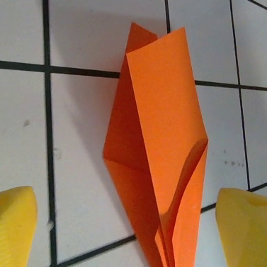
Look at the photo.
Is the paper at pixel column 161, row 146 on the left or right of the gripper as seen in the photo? Looks like right.
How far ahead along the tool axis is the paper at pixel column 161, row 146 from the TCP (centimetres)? Approximately 7.1 centimetres.
